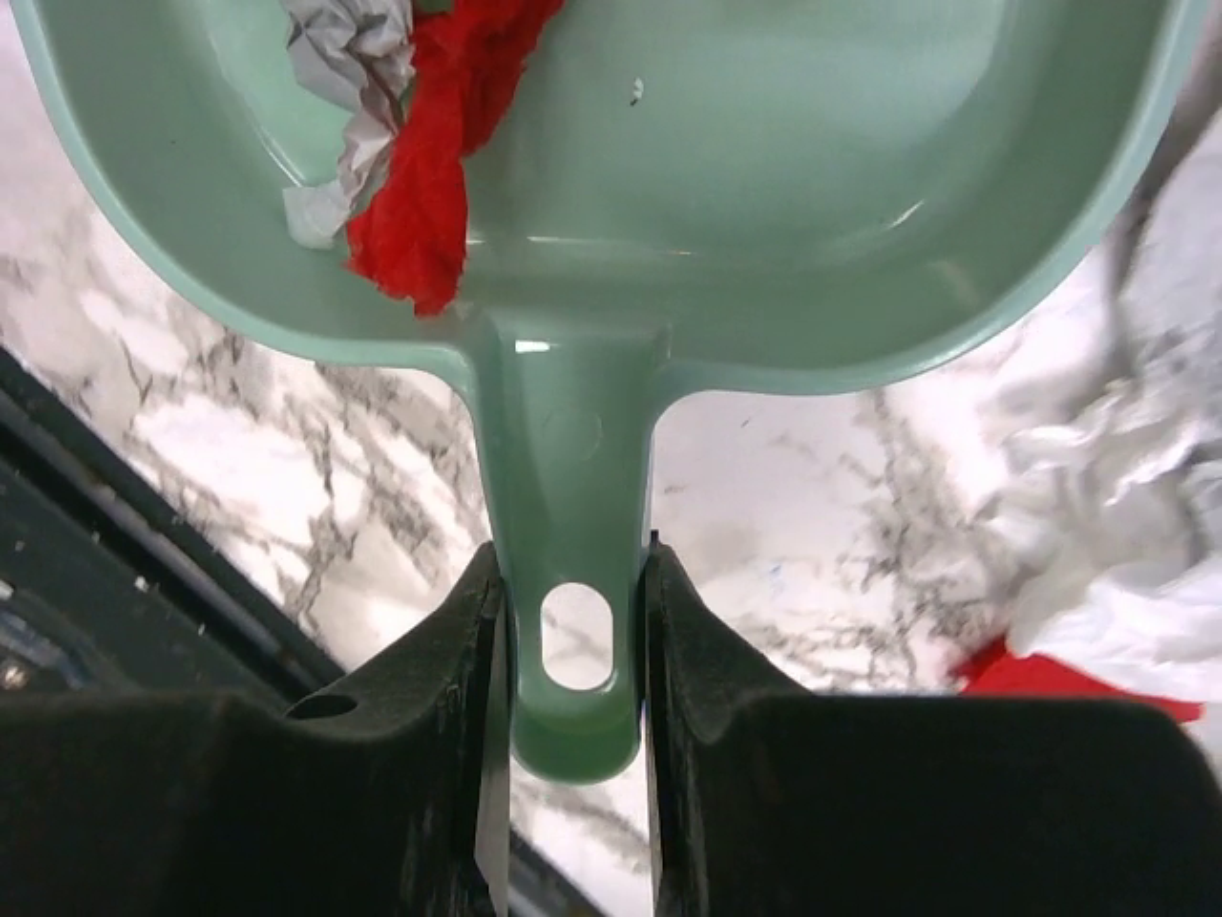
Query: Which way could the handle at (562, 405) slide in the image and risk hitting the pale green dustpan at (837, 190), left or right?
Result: right
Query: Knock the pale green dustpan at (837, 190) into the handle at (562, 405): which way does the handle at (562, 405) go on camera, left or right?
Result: left
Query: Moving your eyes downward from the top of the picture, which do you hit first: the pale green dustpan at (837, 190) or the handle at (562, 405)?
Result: the pale green dustpan
